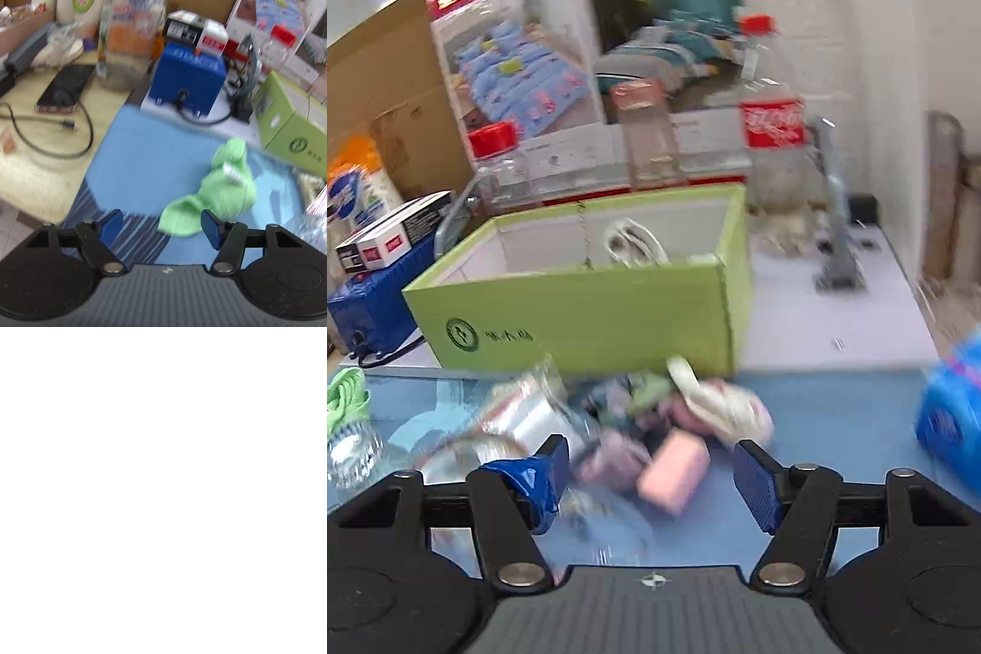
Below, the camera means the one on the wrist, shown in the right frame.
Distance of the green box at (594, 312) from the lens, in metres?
The depth is 0.301 m.
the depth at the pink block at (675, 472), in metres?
Around 0.226 m.
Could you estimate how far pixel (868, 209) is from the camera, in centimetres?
Somewhere near 45.4 cm.
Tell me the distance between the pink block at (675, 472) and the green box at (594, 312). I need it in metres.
Estimated: 0.126 m.
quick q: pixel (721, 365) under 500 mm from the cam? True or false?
true
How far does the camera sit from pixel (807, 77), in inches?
Around 17.5 in.
